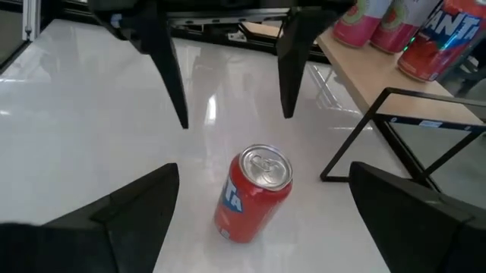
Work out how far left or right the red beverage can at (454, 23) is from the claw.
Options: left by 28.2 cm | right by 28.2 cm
right by 28.2 cm
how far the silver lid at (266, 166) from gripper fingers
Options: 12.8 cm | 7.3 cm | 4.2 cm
12.8 cm
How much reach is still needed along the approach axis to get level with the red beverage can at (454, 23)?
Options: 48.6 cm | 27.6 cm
27.6 cm
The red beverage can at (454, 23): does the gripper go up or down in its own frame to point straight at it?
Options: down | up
up
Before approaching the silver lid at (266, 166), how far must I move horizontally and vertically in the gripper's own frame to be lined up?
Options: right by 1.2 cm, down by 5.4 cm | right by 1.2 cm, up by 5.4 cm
right by 1.2 cm, down by 5.4 cm
